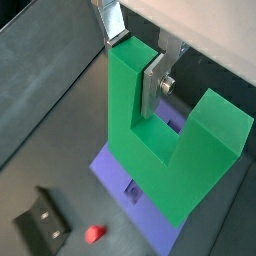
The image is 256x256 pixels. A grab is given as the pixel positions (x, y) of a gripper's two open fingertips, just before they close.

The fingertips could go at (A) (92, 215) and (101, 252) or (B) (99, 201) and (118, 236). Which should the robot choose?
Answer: A

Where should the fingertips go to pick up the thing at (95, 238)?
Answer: [[94, 219], [97, 248]]

